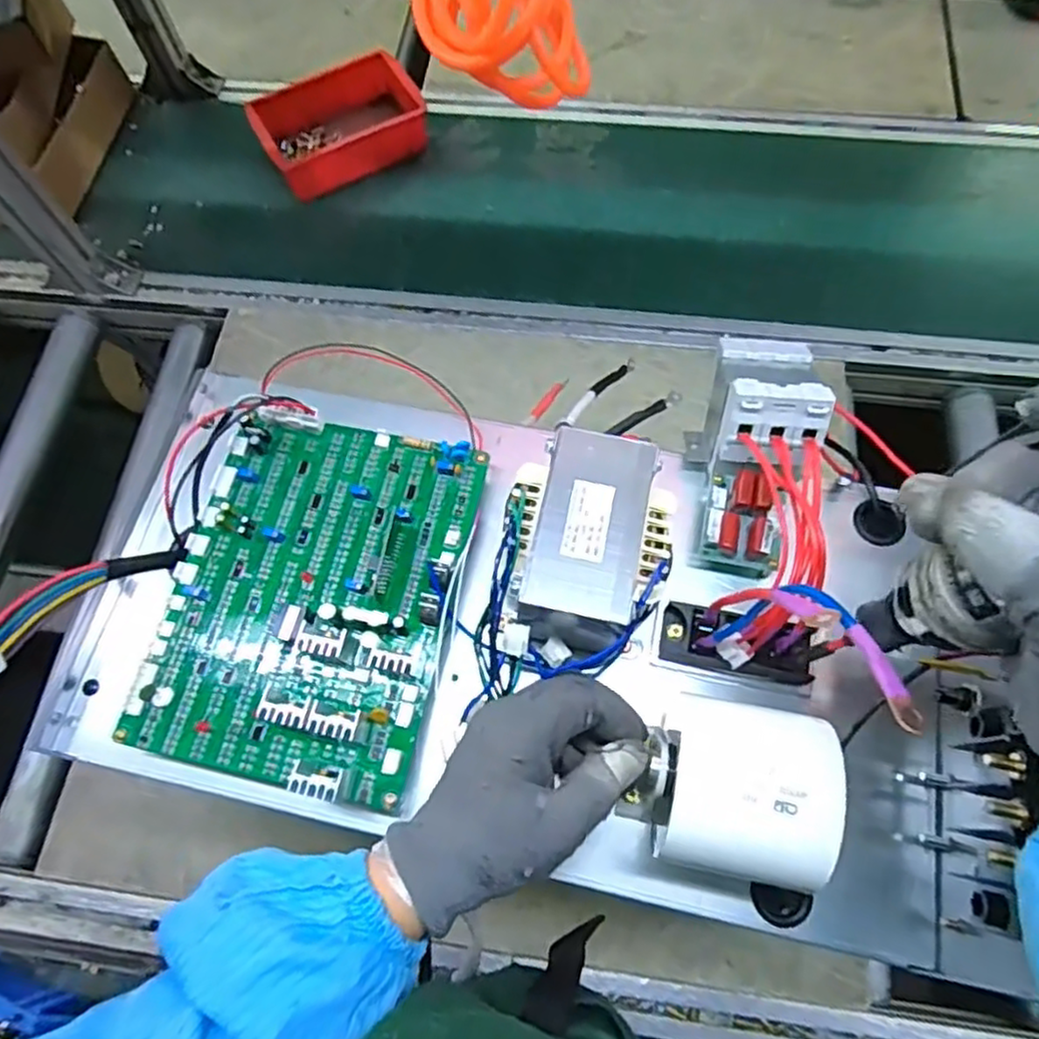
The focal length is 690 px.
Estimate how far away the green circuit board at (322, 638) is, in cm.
39.1
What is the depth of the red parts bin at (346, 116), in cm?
85.2
